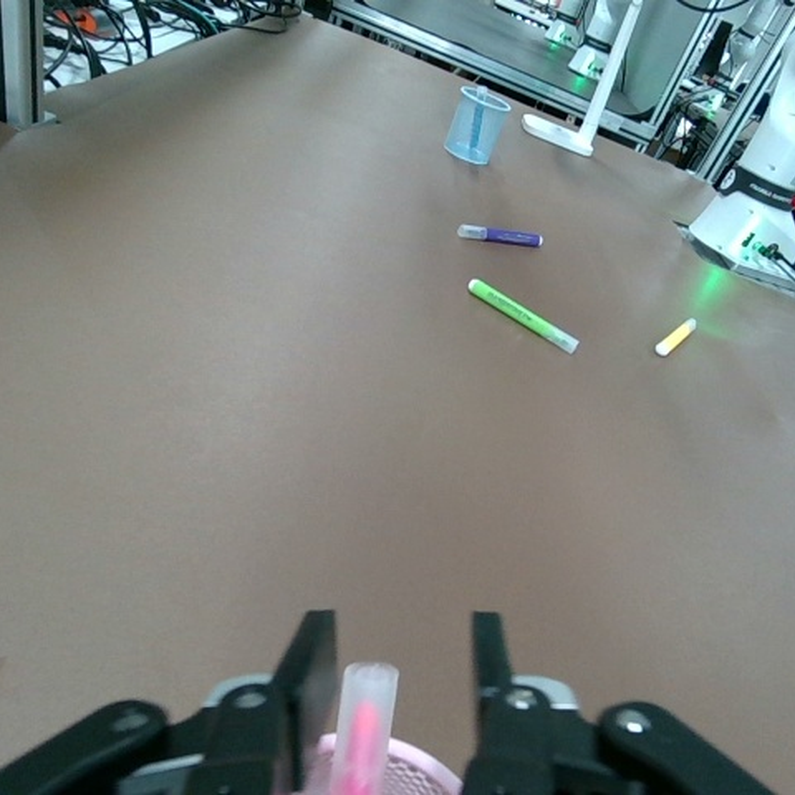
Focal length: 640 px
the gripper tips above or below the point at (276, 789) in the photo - Above.
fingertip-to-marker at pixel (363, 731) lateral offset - Left 0.8 centimeters.
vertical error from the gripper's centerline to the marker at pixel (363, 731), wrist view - Down 1.3 centimeters.
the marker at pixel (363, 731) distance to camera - 14.9 centimeters.
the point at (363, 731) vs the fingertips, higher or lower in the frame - Lower.
